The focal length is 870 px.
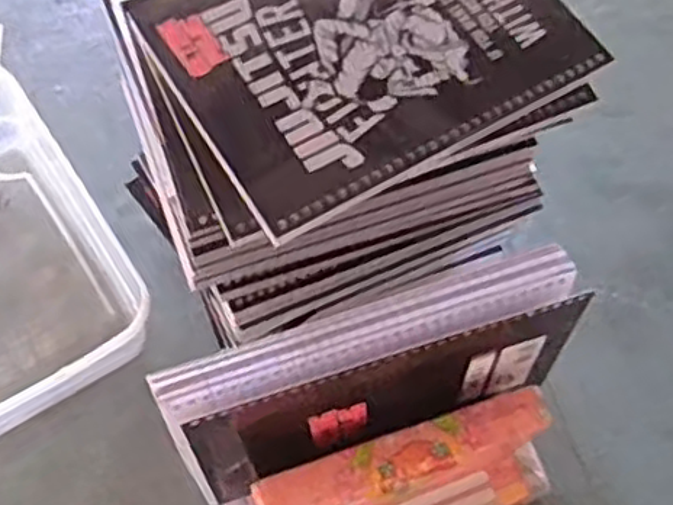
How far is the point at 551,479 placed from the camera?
531 mm

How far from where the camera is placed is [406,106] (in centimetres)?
42.8

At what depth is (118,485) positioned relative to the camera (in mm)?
541

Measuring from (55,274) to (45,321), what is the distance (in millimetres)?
34

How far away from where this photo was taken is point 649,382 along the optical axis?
0.566 metres

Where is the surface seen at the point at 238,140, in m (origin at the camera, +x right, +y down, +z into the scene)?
(-0.046, -0.053, 0.417)

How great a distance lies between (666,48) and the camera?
71.1 cm

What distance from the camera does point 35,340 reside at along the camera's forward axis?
570 millimetres

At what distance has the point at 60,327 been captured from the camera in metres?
0.576

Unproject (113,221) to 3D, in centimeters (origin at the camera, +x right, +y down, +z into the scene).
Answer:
(-15.4, -2.1, 60.8)

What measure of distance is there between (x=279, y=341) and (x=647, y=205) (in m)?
0.369

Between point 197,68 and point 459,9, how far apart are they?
0.453 feet

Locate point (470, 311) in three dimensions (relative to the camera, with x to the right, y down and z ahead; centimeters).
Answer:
(6.2, 2.7, 39.7)

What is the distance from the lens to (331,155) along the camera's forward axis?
1.357ft

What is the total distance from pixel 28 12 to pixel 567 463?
532 mm

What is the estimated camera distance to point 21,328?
574 millimetres

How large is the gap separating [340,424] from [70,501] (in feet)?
0.665
